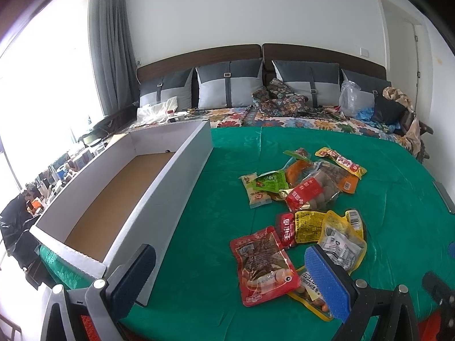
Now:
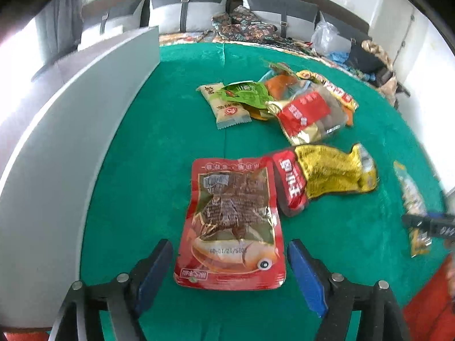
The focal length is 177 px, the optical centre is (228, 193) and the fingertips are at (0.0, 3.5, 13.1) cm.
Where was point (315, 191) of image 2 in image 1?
[304, 239]
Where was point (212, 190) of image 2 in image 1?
[247, 254]
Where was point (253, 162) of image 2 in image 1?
[263, 232]
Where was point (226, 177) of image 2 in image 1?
[251, 245]
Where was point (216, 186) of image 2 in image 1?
[248, 252]
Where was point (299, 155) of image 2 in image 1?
[296, 217]
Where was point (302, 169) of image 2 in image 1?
[295, 225]
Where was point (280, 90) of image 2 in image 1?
[295, 175]
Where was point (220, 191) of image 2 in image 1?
[252, 253]
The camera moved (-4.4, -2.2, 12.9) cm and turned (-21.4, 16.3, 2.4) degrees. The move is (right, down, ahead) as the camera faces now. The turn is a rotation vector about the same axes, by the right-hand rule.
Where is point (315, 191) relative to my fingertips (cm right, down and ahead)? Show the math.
Same point in image 1: (304, 239)
Lens distortion: small
With the camera's turn undone = (304, 239) rotated by (21.4, -16.3, -2.4) degrees = (248, 169)
Shift in x = 248 - 315 = -67 px
Pixels from centre = 248 - 228 = 20 px
Depth = (focal length × move right - pixels from centre × move ahead) / shift = (177 × (-4.4) - 20 × 12.9) / (-67) = (-778.8 - 258) / (-67) = -1036.8 / (-67) = 15.5 cm
Right of the camera ≈ 8.4 cm
Down from the camera ≈ -0.2 cm
Offset = (right, down, depth) - fingertips = (8.4, -0.2, 15.5) - (0.0, 3.5, 13.1) = (8.4, -3.7, 2.4) cm
Is that point where the fingertips would close? no
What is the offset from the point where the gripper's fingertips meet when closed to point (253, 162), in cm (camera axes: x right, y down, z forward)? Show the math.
Same point in image 1: (263, 232)
Lens distortion: too large to triangulate
Depth ≈ 16.7 cm
Right of the camera = (x - centre x) × depth / focal length = (253 - 228) × 16.7 / 177 = 2.4 cm
Down from the camera = (y - centre y) × depth / focal length = (162 - 193) × 16.7 / 177 = -2.9 cm
Offset = (right, down, depth) - fingertips = (2.4, -2.9, 16.7) - (0.0, 3.5, 13.1) = (2.4, -6.4, 3.6) cm
Is that point where the fingertips would close? no
